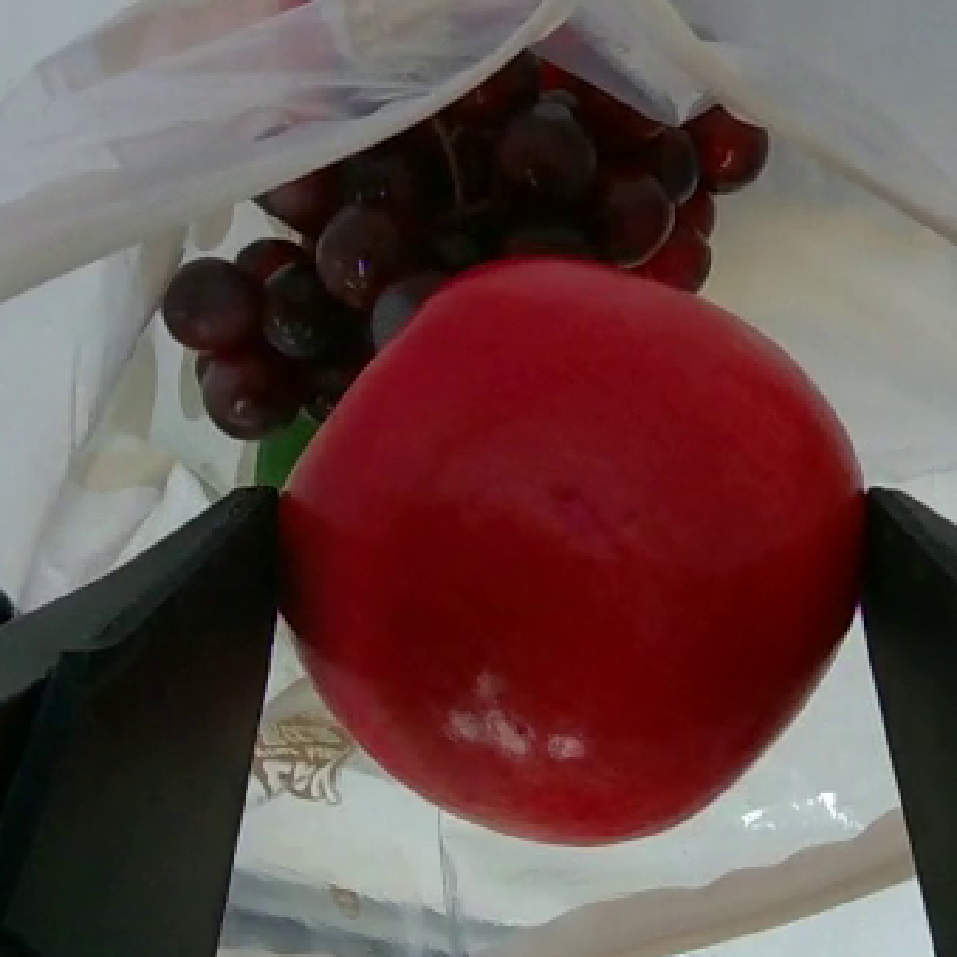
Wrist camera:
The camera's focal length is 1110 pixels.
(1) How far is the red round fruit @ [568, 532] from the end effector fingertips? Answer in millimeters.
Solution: 28
